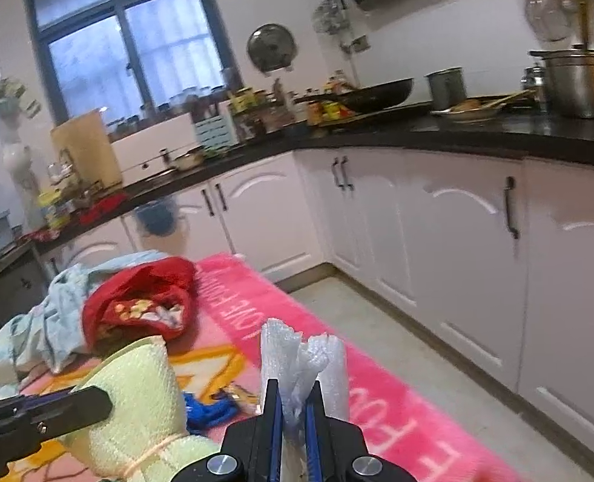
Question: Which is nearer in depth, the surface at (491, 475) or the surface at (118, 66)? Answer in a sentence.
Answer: The surface at (491, 475) is closest.

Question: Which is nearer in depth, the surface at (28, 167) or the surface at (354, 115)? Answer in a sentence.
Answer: The surface at (354, 115) is closest.

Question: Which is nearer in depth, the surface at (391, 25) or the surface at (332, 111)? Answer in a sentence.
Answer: The surface at (391, 25) is closest.

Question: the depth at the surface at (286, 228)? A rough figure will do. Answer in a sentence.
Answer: I'd estimate 1.8 m.

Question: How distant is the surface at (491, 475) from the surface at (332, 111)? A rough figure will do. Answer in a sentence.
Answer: They're about 1.9 m apart.

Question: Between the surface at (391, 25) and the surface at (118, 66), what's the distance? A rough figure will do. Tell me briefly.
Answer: About 1.6 m, straight-line.

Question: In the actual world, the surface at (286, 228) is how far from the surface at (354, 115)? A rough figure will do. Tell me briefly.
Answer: ~0.7 m

